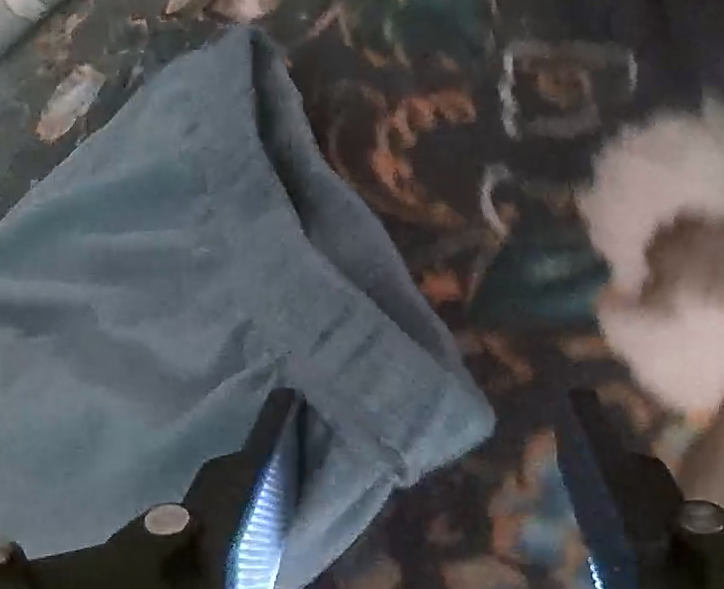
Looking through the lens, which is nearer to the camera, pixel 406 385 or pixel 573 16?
pixel 406 385

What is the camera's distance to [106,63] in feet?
1.24

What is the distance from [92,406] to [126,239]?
0.07 metres

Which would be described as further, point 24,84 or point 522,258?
point 24,84

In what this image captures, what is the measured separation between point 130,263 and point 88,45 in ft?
0.96

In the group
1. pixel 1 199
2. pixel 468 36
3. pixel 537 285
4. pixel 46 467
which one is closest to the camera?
pixel 537 285

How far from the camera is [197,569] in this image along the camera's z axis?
0.08 m

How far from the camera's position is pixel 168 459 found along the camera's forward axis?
0.18 m

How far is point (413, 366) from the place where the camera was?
5.63 inches

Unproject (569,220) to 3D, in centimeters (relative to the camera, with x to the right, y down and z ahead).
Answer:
(6.1, -2.1, 17.2)

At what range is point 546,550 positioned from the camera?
0.14m

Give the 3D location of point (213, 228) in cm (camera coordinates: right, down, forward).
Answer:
(-5.1, -2.2, 20.5)

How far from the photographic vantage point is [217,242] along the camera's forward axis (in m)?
0.20

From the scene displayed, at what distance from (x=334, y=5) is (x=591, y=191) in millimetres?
175

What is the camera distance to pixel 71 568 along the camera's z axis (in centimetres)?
7.5

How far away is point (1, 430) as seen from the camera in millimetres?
220

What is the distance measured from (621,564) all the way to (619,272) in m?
0.10

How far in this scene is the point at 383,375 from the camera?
146 millimetres

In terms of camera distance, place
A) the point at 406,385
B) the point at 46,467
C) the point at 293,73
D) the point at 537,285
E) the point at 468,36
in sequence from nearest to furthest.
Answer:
the point at 406,385, the point at 537,285, the point at 46,467, the point at 468,36, the point at 293,73

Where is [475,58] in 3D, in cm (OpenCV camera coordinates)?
(4.2, -9.0, 22.0)

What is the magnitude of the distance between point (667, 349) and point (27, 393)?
0.23m

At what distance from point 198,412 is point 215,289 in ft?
0.13

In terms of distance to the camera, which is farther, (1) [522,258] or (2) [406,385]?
(1) [522,258]
